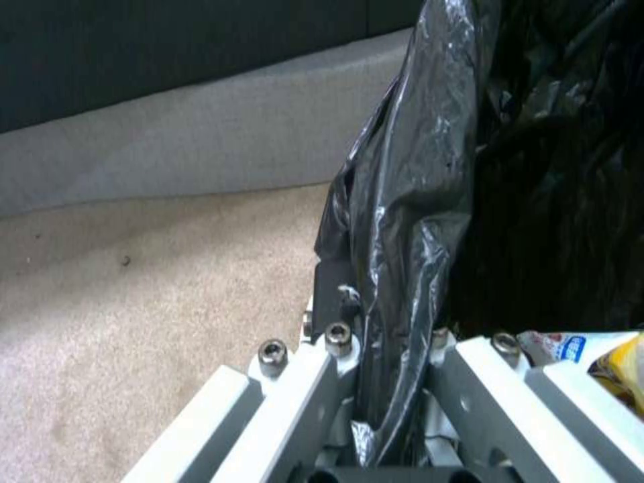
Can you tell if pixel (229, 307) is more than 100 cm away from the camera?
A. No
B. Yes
A
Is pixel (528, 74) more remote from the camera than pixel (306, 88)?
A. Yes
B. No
B
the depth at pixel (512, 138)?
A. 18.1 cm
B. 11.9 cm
A
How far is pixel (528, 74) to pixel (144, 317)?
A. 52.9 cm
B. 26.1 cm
A
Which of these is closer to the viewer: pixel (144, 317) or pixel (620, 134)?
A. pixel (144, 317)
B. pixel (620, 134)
B
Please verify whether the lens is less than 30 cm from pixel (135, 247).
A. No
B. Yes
A
